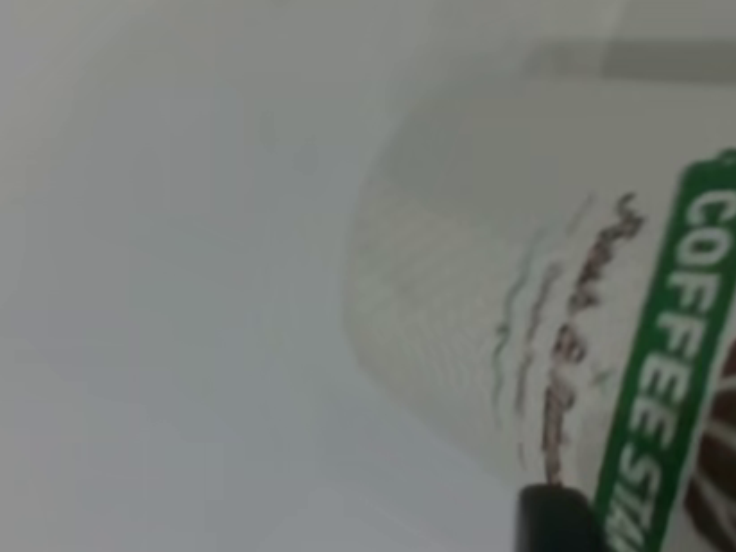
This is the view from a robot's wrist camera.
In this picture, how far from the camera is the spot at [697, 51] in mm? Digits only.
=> 193
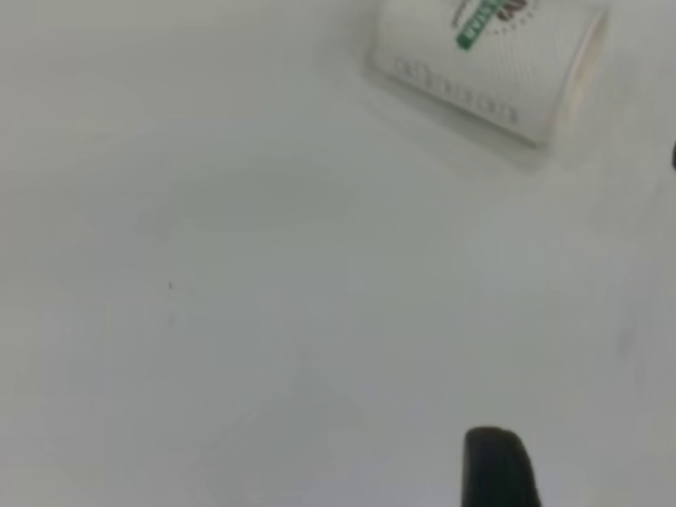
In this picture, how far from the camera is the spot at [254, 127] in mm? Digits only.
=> 539
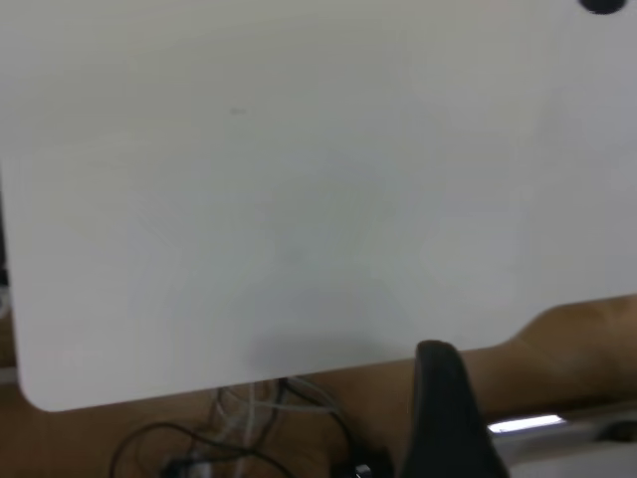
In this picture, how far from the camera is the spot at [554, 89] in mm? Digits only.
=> 513
